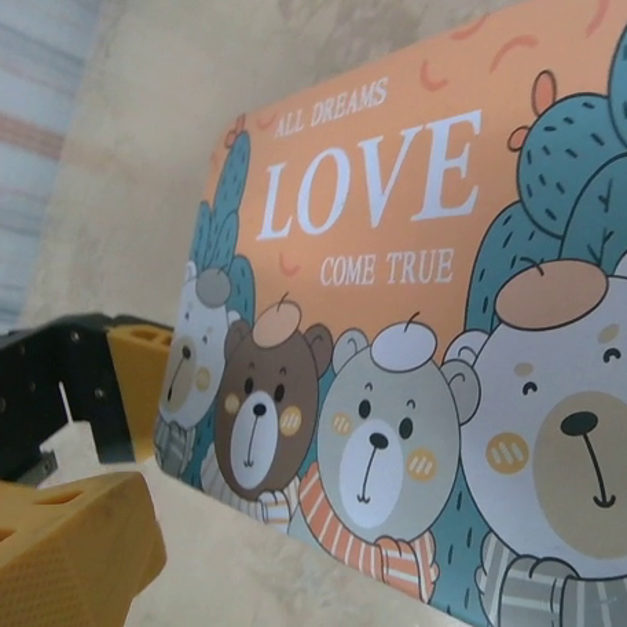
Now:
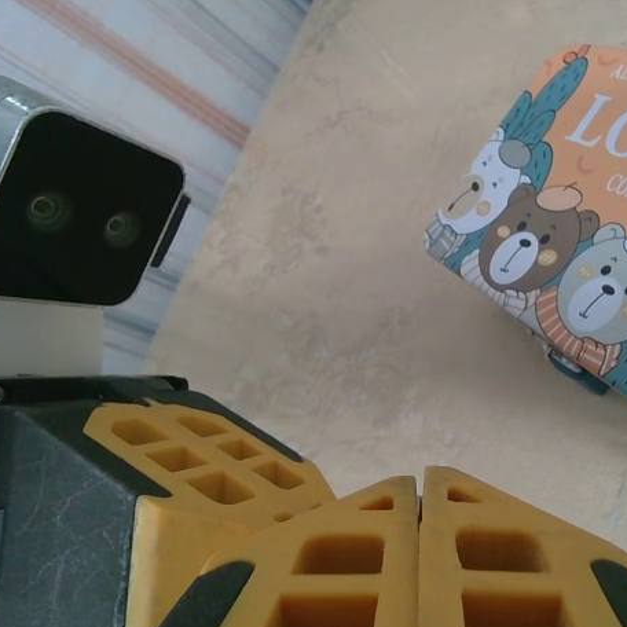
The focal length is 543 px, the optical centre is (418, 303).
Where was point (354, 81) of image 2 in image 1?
[125, 104]
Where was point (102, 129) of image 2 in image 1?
out of view
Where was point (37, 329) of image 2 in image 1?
out of view
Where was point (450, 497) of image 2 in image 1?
on the gripper
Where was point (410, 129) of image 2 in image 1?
[156, 177]
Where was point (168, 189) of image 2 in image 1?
moved
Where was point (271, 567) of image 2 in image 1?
on the gripper
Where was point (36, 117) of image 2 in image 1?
out of view
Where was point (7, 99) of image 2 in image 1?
out of view
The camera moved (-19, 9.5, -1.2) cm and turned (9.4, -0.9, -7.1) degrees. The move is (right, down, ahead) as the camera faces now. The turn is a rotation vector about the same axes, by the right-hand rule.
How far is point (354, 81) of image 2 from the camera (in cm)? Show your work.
In image 1: (125, 104)
Lens distortion: small
Without the rotation = (125, 104) rotated by (-9.4, 0.9, 7.1) degrees = (170, 169)
Parallax in x = 170 - 354 = -184 px
Pixels from centre = 170 - 418 = -248 px
Depth = (focal length * move right - pixels from centre * move ahead) / parallax = (543 * (-19) - (-248) * (-1.2)) / (-184) = (-10317 - 297.6) / (-184) = -10614.6 / (-184) = 57.7 cm
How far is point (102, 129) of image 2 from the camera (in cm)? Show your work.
In image 1: out of view, so can't triangulate
Depth: about 12.0 cm
